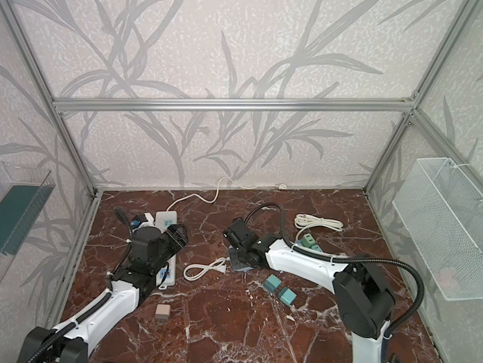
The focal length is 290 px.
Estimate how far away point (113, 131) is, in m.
1.070
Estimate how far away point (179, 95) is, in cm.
96.8
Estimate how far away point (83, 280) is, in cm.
98.0
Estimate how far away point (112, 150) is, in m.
1.137
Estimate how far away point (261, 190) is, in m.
1.256
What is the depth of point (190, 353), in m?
0.831
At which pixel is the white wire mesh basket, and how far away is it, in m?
(467, 259), 0.773 m
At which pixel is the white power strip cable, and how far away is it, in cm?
(281, 187), 125.8 cm
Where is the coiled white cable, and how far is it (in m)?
(301, 221), 1.112 m
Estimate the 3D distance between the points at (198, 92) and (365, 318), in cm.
81.1
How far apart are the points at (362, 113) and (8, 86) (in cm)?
111.4
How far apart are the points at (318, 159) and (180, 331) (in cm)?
83.9
